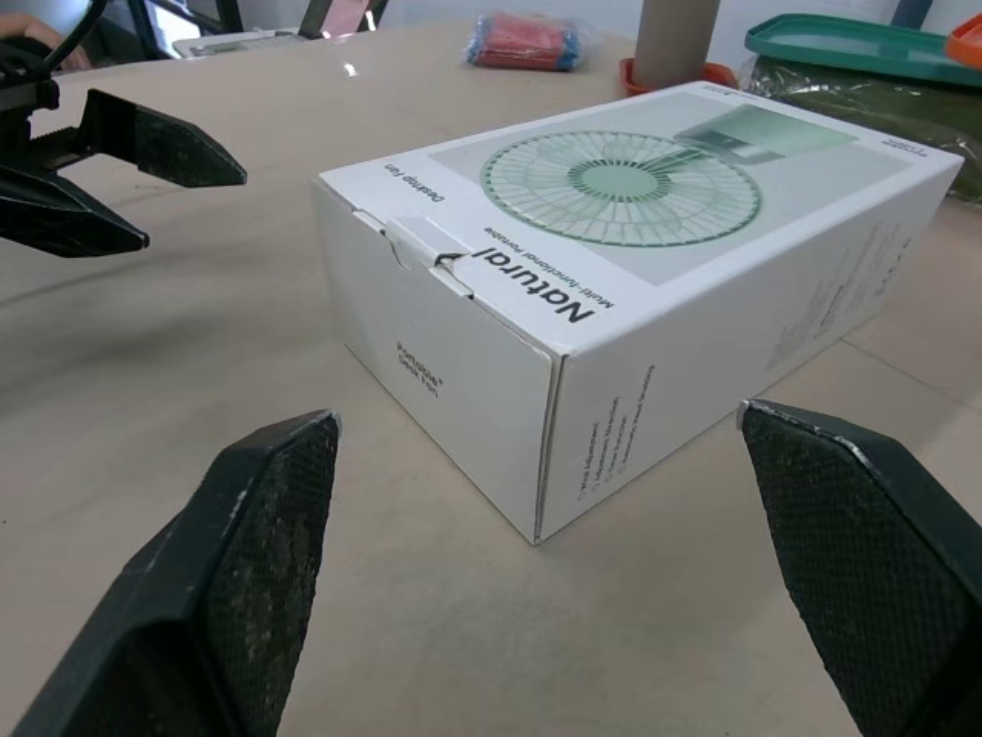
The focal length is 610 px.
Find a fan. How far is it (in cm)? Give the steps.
Position in the image: (608, 188)
Edges: (482, 177), (760, 200)
Apparent size = √((760 - 482)² + (200 - 177)²) = 279 px
Physical size ≈ 10.8 cm
Distance = focal length · physical size / apparent size = 610 · 10.8 / 279 = 23.6 cm
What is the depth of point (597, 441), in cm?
19.3
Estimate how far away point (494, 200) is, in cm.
22.8
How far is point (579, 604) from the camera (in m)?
0.20
